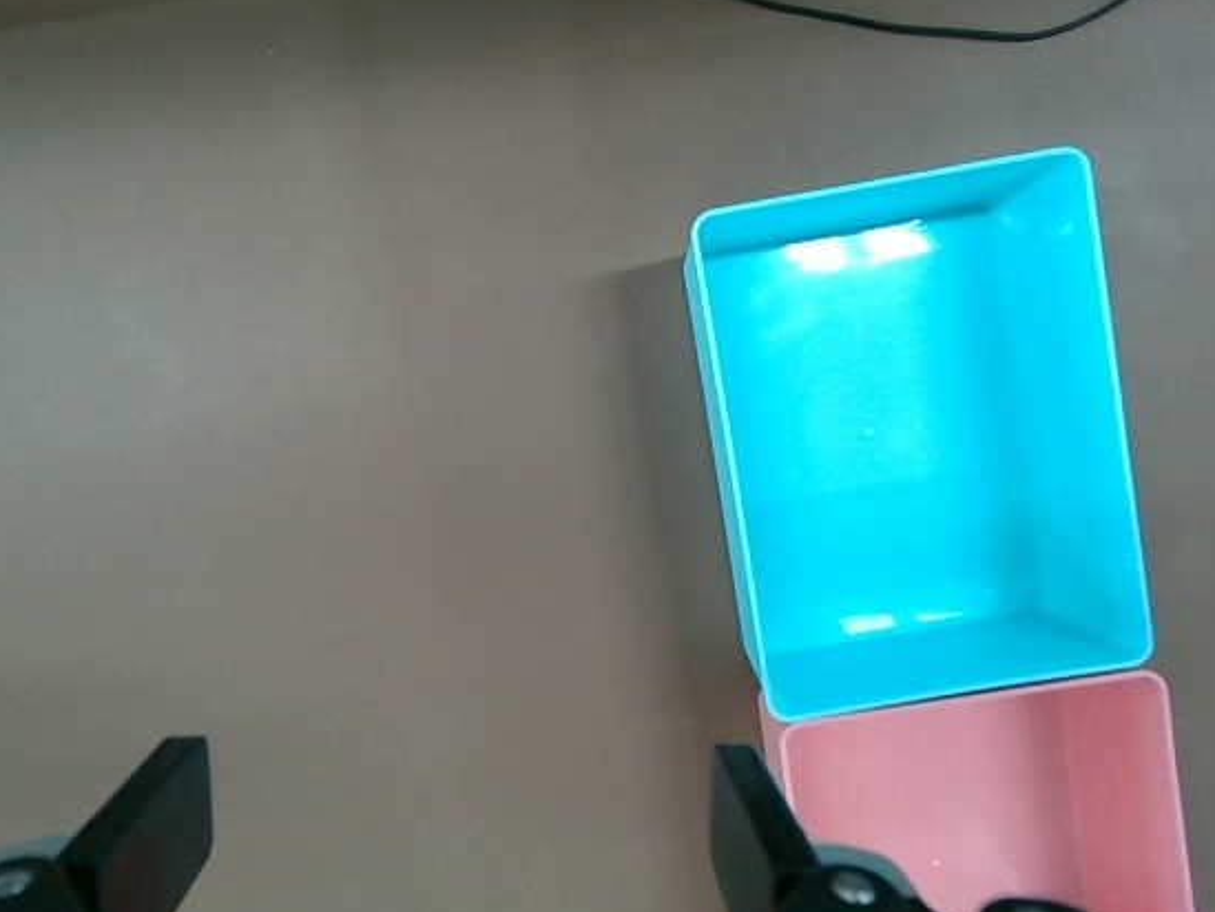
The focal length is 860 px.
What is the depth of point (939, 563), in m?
0.636
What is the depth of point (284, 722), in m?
0.656
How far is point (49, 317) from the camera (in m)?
0.645
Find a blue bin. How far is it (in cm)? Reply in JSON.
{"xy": [906, 348], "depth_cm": 62.8}
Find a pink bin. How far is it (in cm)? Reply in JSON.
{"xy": [1034, 791], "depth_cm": 63.9}
